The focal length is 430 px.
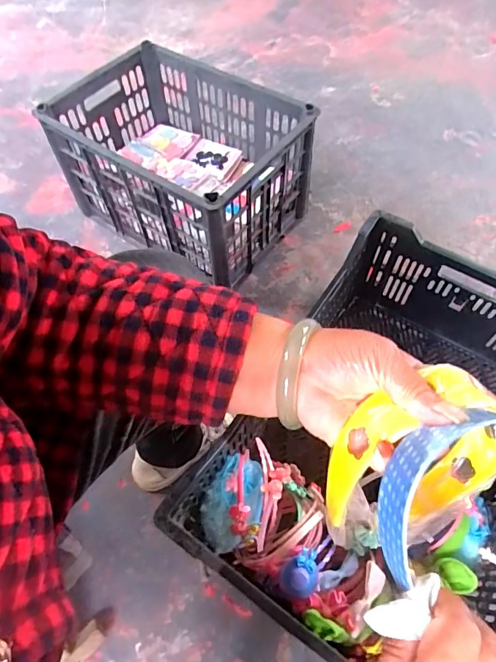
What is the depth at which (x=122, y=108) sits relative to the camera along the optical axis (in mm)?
1040

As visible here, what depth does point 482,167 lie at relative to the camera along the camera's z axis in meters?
1.10

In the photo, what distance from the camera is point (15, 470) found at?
0.24 meters

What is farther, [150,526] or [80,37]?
[80,37]

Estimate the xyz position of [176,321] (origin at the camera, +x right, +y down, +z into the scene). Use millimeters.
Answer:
(-47, -6, 279)

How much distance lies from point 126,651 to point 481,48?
1856 mm

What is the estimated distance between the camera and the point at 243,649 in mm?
629

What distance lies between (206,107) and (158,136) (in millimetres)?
168

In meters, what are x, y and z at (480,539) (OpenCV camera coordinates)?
(0.308, 0.277, 0.565)

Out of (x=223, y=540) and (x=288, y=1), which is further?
(x=288, y=1)

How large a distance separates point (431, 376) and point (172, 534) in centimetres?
35.5

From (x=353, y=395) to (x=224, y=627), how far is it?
0.56 m

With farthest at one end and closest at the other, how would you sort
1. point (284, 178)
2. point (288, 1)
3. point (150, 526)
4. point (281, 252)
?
point (288, 1)
point (281, 252)
point (284, 178)
point (150, 526)

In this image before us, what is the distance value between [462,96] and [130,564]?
58.00 inches

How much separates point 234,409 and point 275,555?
36.1 cm

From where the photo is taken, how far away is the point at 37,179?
1224 millimetres

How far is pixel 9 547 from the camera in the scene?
21.8 centimetres

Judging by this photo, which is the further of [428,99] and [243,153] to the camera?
[428,99]

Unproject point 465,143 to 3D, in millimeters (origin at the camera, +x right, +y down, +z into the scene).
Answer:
(597, -514, 1170)

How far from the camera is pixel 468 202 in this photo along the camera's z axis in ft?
3.45

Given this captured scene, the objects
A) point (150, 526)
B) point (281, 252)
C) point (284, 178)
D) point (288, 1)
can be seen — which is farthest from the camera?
point (288, 1)

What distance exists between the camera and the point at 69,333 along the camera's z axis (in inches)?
11.30

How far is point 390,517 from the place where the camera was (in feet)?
0.76
